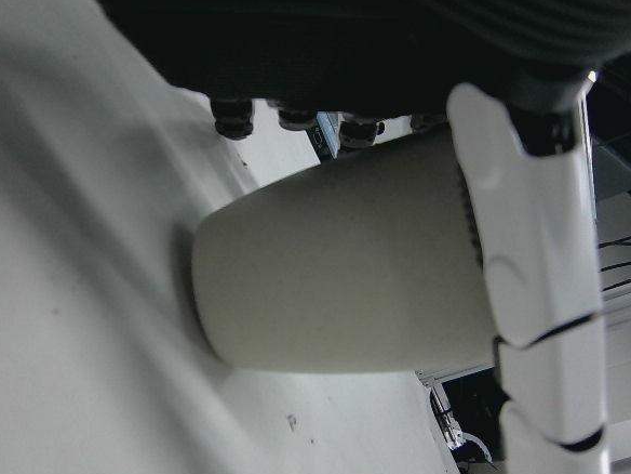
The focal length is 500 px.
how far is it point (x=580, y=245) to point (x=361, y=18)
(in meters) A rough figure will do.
0.05 m
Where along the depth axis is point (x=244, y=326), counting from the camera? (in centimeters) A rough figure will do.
13 cm
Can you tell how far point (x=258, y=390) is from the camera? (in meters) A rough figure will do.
0.18 m
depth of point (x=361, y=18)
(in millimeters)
76 mm
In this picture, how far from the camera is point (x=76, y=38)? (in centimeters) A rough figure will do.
15 cm
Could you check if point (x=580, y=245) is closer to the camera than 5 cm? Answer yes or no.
no
